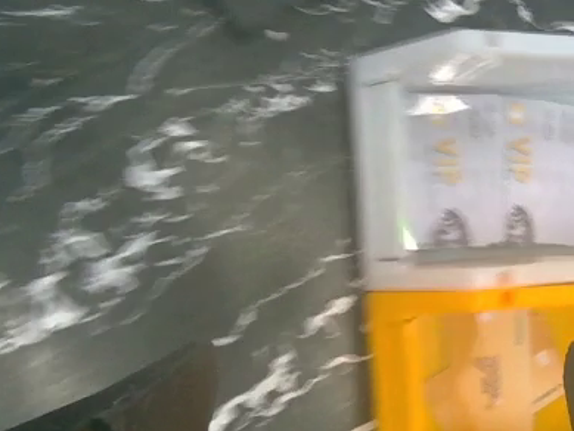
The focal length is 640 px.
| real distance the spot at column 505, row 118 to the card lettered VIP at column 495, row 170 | 3.1 cm. |
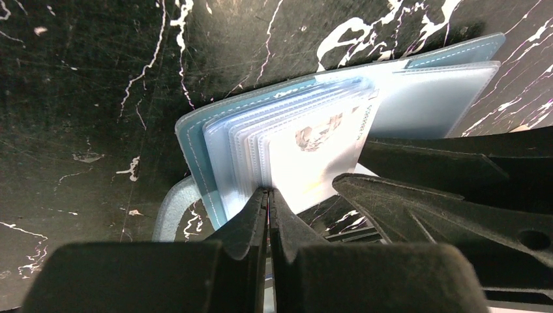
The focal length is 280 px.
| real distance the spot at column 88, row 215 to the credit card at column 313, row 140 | 10.9 cm. |
